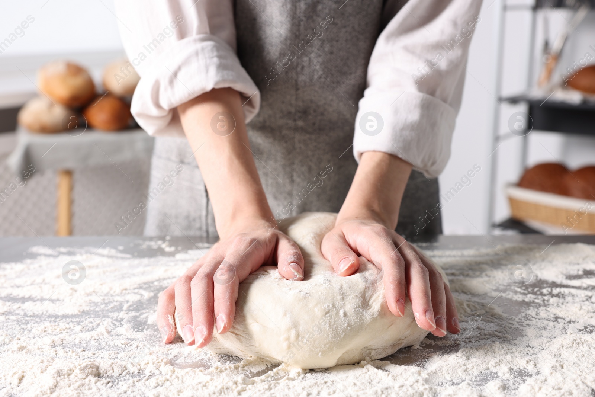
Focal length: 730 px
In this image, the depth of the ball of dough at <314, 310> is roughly 752 mm.
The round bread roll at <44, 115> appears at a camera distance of 1747 mm.
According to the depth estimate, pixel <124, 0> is 959 mm from the camera.
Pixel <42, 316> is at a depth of 852 mm.
